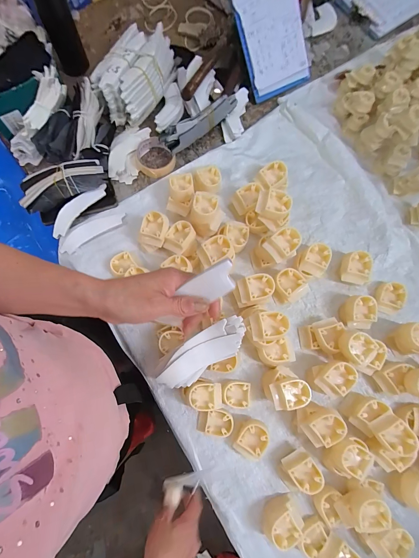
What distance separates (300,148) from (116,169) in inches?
16.23

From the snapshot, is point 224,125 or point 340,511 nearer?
point 340,511

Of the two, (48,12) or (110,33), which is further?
(110,33)

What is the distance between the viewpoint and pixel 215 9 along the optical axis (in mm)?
757

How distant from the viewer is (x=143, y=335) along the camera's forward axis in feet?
1.573

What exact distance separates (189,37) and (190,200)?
1.599ft

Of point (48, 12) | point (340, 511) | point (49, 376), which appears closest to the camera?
point (49, 376)

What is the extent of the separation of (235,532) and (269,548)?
62mm

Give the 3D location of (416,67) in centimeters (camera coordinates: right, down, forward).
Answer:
(43.3, -43.8, 66.1)

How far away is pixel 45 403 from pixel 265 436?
35.3 centimetres

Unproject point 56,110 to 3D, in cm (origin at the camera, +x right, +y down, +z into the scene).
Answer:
(-32.2, -34.0, 55.5)

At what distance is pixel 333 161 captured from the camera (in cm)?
62.9

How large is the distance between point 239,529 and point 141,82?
0.880 meters

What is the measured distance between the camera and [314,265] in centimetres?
52.6

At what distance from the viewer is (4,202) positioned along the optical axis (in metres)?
0.844

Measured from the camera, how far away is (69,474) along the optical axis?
18.0 cm

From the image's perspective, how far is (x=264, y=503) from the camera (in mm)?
402

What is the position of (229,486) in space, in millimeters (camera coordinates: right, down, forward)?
(33, 370, 411)

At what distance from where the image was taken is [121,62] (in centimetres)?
58.5

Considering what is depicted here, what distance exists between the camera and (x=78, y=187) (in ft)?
1.753

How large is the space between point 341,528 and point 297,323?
349 mm

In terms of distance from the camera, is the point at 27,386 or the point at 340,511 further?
the point at 340,511

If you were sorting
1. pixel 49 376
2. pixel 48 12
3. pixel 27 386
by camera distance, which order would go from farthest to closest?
pixel 48 12 → pixel 49 376 → pixel 27 386
